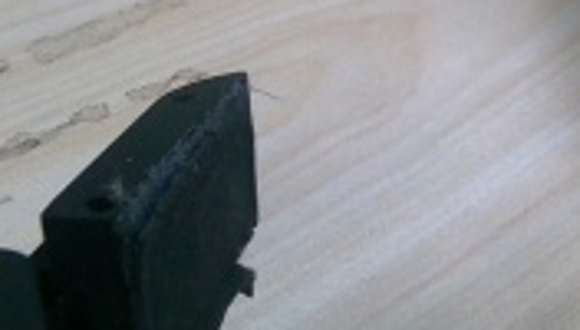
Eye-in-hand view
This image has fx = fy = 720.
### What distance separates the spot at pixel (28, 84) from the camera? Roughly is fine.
19 cm

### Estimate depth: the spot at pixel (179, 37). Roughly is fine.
19 cm

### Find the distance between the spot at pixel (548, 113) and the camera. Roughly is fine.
18 cm

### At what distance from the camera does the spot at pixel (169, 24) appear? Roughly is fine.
19 cm

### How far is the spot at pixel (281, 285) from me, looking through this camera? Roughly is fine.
16 cm

